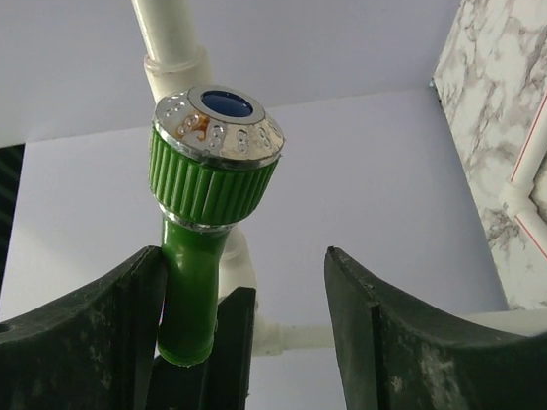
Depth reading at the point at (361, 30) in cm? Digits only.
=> 71.0
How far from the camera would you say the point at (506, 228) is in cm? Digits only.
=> 59.3
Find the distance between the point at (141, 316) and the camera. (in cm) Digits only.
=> 11.5
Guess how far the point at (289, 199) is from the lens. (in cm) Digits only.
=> 77.1
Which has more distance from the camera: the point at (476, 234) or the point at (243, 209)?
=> point at (476, 234)
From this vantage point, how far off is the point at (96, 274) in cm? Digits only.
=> 73.0
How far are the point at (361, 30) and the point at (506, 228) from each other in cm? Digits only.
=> 42.0
